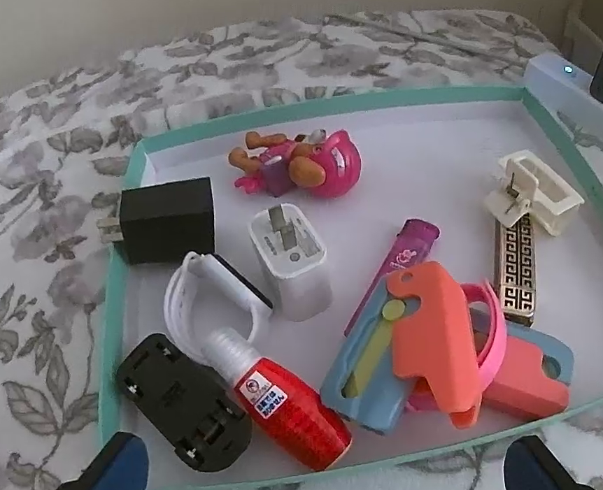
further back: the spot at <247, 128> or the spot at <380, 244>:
the spot at <247, 128>
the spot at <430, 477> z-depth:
16 centimeters
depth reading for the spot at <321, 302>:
21 centimeters
